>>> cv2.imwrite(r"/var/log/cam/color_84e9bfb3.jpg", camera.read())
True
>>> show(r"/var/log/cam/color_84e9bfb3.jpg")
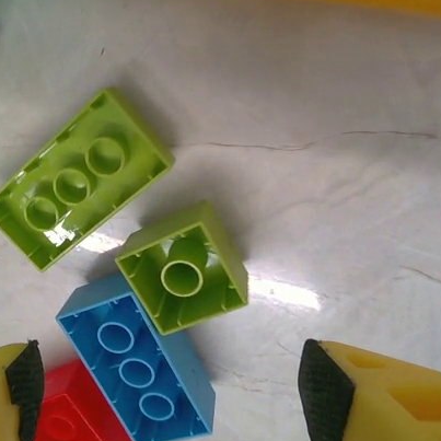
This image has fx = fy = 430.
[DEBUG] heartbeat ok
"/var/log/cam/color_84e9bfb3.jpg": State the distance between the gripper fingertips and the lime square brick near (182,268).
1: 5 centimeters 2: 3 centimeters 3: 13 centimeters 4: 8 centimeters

1

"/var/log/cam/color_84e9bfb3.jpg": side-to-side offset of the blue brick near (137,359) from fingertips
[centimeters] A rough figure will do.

Left: 1 centimeter.

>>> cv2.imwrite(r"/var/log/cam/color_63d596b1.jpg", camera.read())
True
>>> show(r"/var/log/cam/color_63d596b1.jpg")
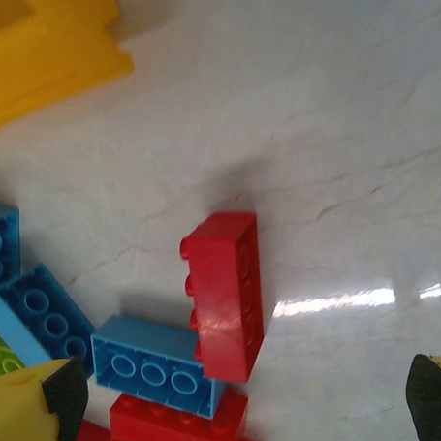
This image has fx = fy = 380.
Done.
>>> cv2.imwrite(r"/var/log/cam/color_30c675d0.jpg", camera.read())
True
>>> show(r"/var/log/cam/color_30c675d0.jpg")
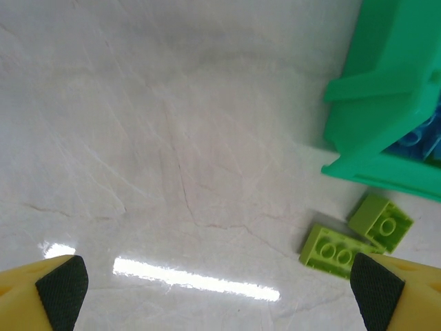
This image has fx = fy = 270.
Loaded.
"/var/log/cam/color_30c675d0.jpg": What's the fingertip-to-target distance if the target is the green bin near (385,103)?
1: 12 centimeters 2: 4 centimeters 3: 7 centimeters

1

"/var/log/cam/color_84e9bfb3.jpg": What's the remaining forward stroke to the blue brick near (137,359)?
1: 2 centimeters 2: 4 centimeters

2

